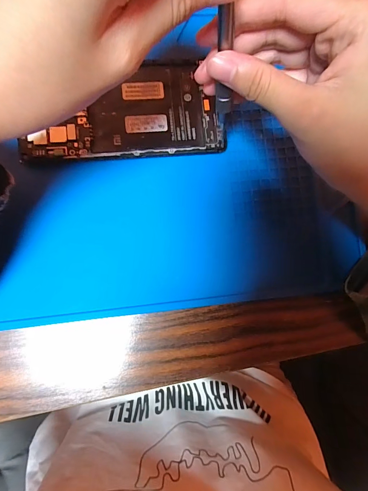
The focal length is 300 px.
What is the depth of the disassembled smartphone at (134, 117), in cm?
22.0
